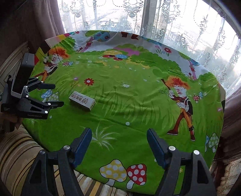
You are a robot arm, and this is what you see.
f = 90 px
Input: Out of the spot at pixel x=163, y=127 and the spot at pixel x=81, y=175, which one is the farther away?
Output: the spot at pixel x=163, y=127
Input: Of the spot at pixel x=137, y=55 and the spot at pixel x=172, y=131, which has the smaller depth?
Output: the spot at pixel x=172, y=131
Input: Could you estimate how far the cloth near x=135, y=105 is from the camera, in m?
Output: around 0.259 metres
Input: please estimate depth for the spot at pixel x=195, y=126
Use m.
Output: around 0.228 metres
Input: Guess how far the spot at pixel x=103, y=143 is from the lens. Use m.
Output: around 0.207 metres
